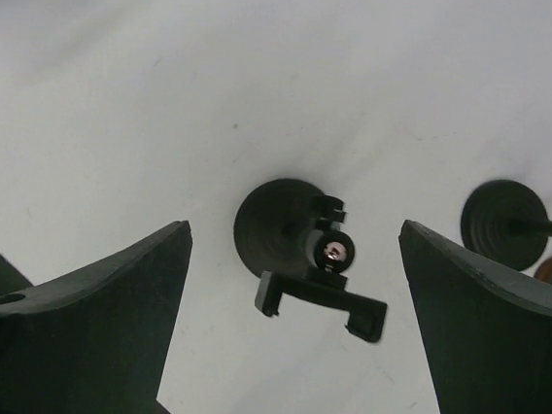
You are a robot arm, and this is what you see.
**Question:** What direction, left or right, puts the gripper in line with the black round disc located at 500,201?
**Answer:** right

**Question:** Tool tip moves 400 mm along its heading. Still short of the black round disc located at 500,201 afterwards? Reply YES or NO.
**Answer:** NO

